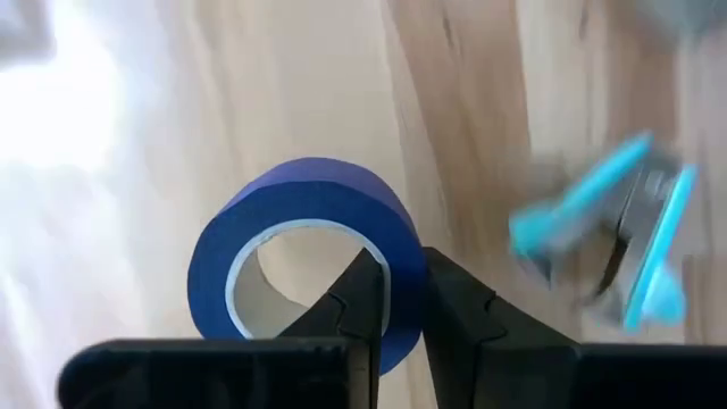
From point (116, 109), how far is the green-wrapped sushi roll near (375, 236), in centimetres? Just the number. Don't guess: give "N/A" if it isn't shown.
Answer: N/A
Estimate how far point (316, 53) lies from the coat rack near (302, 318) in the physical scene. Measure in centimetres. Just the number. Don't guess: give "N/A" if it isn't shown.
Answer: N/A
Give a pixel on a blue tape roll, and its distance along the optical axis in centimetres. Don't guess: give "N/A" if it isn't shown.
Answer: (307, 245), 15.2 cm
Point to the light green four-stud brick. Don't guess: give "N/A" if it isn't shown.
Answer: N/A
